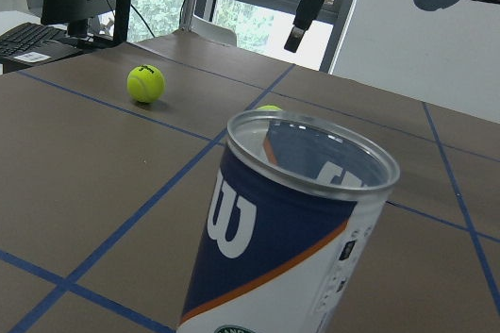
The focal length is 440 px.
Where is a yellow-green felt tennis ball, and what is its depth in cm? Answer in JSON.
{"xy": [146, 79], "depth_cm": 76.6}
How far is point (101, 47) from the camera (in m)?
1.258
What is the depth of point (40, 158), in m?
0.552
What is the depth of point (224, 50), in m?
1.342
